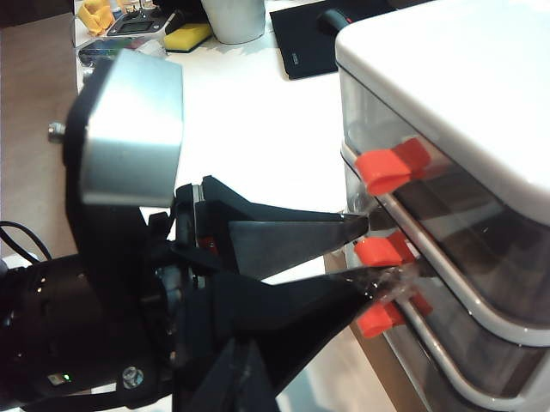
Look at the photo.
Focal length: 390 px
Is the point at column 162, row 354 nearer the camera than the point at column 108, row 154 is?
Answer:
no
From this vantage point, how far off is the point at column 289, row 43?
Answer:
30.6 inches
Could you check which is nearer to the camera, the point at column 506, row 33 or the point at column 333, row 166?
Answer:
the point at column 506, row 33
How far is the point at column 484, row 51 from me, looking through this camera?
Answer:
5.3 inches
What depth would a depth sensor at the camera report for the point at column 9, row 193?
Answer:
74.5 inches
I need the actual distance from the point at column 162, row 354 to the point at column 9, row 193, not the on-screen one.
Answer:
85.5 inches
